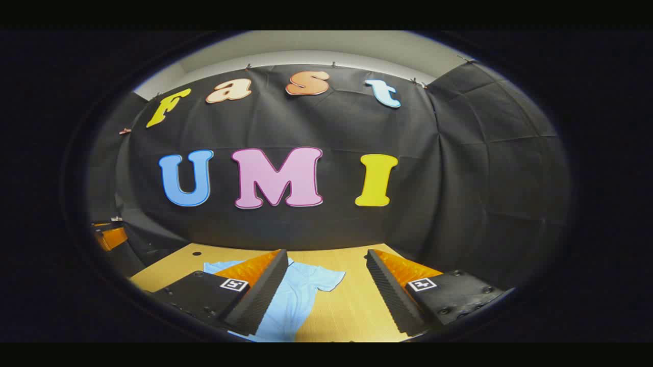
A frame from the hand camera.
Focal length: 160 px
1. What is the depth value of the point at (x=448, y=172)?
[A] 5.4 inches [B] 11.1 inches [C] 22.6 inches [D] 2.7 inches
[C] 22.6 inches
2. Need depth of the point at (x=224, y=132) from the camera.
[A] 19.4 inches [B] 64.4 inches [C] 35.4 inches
[A] 19.4 inches
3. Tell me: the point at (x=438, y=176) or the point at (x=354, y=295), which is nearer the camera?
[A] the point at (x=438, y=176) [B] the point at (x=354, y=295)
[B] the point at (x=354, y=295)
